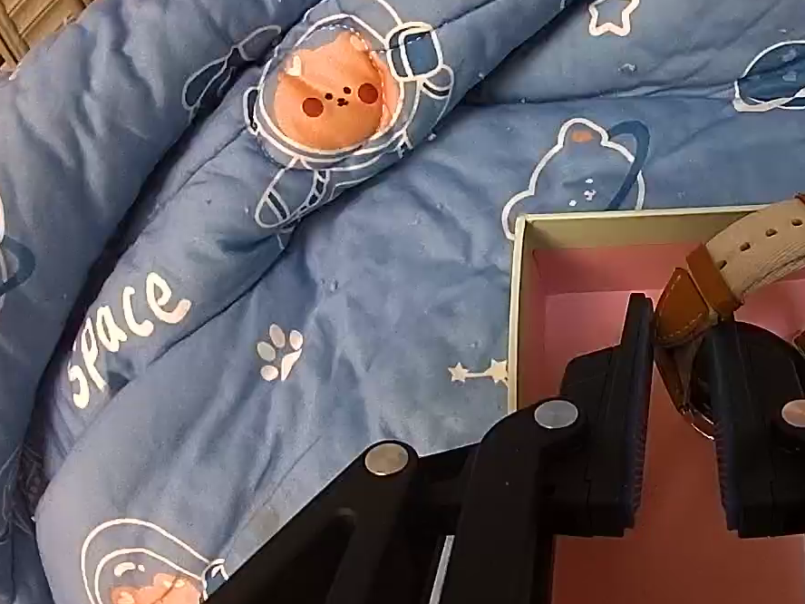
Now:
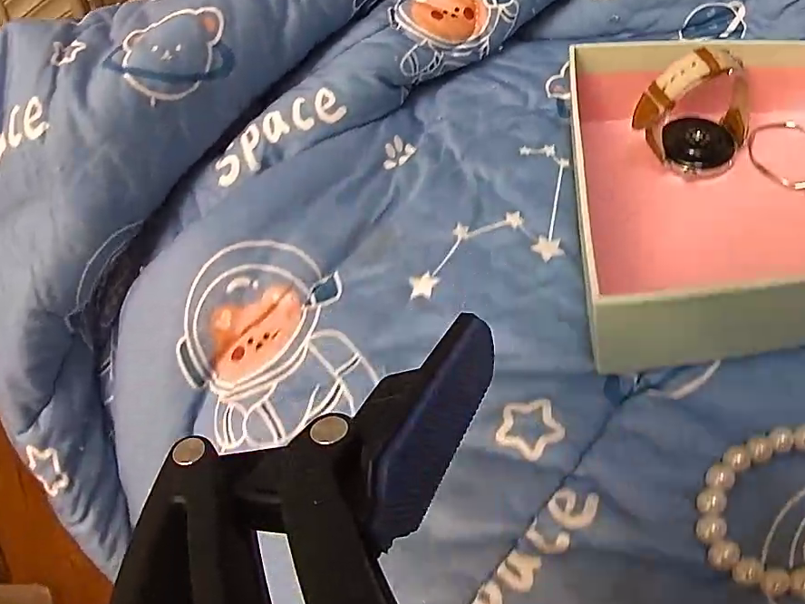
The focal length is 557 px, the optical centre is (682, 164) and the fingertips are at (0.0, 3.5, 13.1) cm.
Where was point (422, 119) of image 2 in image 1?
[316, 275]
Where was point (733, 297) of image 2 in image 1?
out of view
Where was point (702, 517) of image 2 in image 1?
out of view
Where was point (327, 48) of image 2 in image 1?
[164, 178]
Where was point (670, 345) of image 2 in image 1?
out of view
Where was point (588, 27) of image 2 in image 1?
[585, 80]
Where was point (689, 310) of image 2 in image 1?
out of view
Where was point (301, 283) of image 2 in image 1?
[188, 571]
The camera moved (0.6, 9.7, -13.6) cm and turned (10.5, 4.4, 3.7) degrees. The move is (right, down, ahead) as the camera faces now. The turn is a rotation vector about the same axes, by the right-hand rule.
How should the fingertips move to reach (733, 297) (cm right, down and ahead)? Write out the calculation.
Same point in image 1: out of view, so can't triangulate
Estimated depth ≈ 16.9 cm
Right of the camera = (x − centre x) × depth ÷ focal length = (733 − 682) × 16.9 ÷ 557 = 1.5 cm
Down from the camera = (y − centre y) × depth ÷ focal length = (297 − 164) × 16.9 ÷ 557 = 4.0 cm
From the fingertips = (right, down, depth) − fingertips = (1.5, 4.0, 16.9) − (0.0, 3.5, 13.1) = (1.5, 0.5, 3.8) cm
Is that point where the fingertips would close? no
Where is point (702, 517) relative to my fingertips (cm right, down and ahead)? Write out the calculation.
Same point in image 1: out of view, so can't triangulate
Estimated depth ≈ 15.1 cm
Right of the camera ≈ 0.6 cm
Down from the camera ≈ 11.2 cm
From the fingertips = (right, down, depth) − fingertips = (0.6, 11.2, 15.1) − (0.0, 3.5, 13.1) = (0.6, 7.7, 2.0) cm
Is that point where the fingertips would close? no
